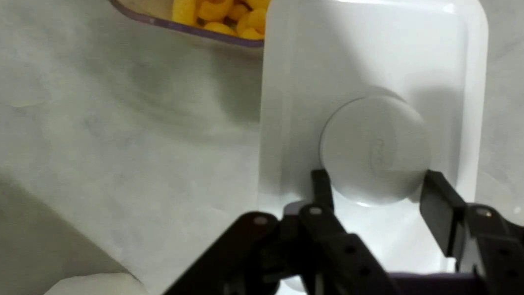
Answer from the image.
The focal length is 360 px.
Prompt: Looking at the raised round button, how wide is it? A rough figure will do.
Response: About 53 mm.

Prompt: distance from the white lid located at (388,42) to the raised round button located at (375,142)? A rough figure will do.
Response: About 50 mm.

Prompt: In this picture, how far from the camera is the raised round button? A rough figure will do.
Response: About 173 mm.

